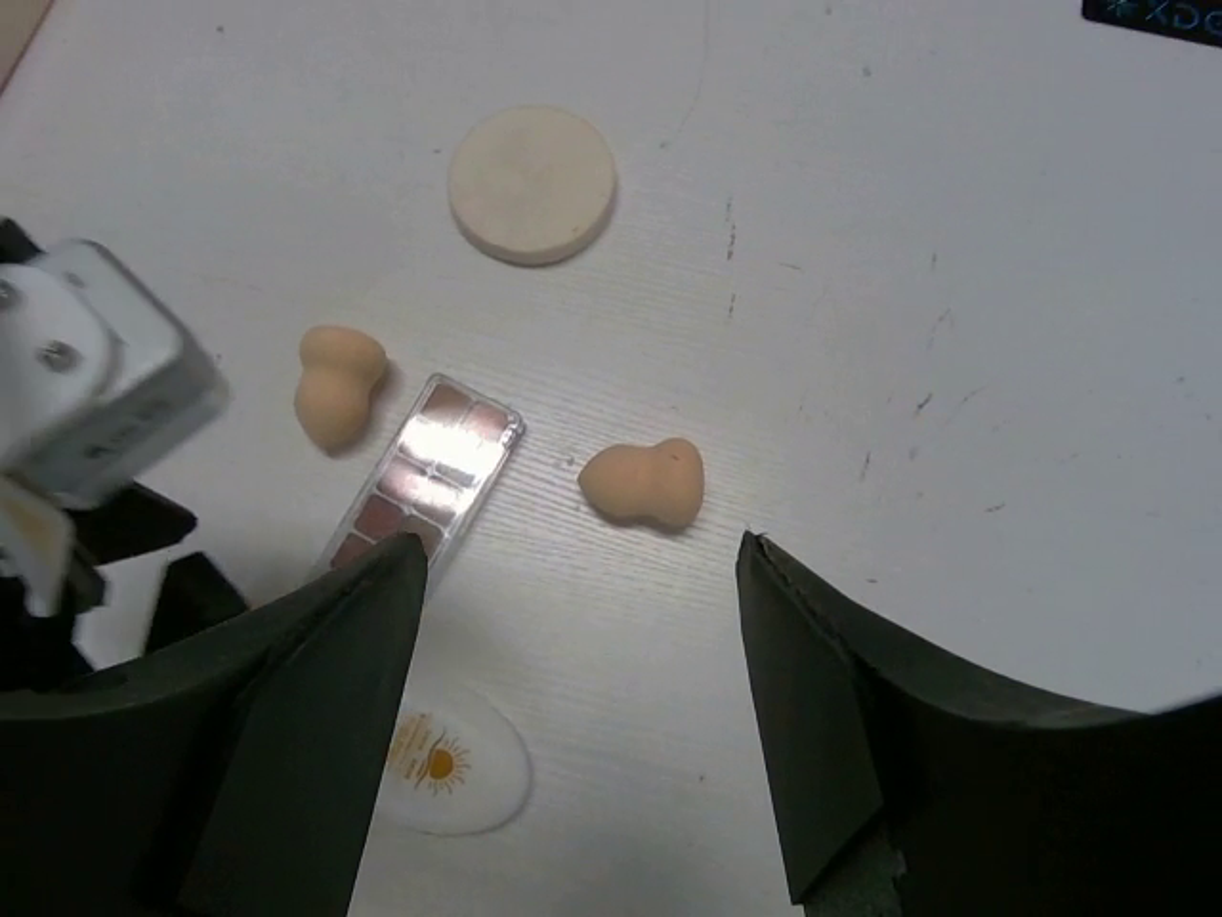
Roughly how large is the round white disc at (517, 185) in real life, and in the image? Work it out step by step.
Real span ≈ 8.7 cm
Opposite edges: (449, 185), (615, 185)
Span in the image = 615 − 449 = 166 px
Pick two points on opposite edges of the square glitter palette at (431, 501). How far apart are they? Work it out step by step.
Real span ≈ 5.4 cm
Opposite edges: (375, 468), (469, 524)
Span in the image = √((469 − 375)² + (524 − 468)²) = 109 px
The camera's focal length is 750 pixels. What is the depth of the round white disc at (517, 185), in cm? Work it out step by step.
Depth = focal length × real span ÷ span in the image = 750 × 8.7 ÷ 166 = 39.3 cm
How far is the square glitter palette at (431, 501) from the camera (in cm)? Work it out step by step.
Depth = focal length × real span ÷ span in the image = 750 × 5.4 ÷ 109 = 37.2 cm
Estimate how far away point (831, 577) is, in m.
0.350
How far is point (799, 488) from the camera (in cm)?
36.0
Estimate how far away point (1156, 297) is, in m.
0.381
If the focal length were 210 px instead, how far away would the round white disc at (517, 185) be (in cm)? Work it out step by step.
Depth = focal length × real span ÷ span in the image = 210 × 8.7 ÷ 166 = 11.0 cm
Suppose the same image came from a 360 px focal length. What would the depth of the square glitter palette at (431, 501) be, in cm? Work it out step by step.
Depth = focal length × real span ÷ span in the image = 360 × 5.4 ÷ 109 = 17.8 cm
